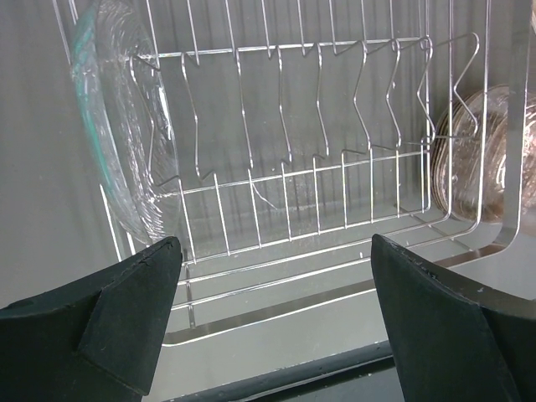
Side offset from my fingertips to the dish rack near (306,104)? Give it in inches. Answer in a sentence.
=> I'd say 1.2 inches to the right.
What is the depth gap between the gripper fingertips and the dish rack, along the approach direction only? Give it in inches. Tell me briefly.
=> 7.6 inches more.
